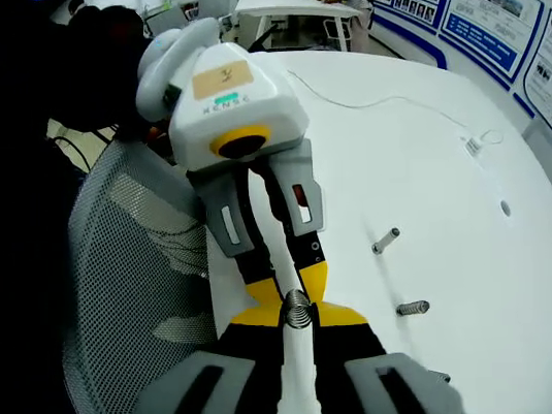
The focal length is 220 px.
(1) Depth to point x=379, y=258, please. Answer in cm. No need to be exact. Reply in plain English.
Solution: From the viewpoint of this photo, point x=379, y=258 is 26 cm away.
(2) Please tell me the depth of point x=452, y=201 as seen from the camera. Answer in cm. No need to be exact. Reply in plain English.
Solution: Along the camera's viewing axis, point x=452, y=201 is 29 cm out.
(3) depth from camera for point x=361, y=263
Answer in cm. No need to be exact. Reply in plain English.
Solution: The estimated depth of point x=361, y=263 from the camera is 26 cm.
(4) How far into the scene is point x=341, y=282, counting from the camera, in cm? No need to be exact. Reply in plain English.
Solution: Relative to the camera, point x=341, y=282 sits at a depth of 25 cm.
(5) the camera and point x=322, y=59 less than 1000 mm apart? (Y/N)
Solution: Y.
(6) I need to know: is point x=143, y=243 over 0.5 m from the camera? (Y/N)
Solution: N.
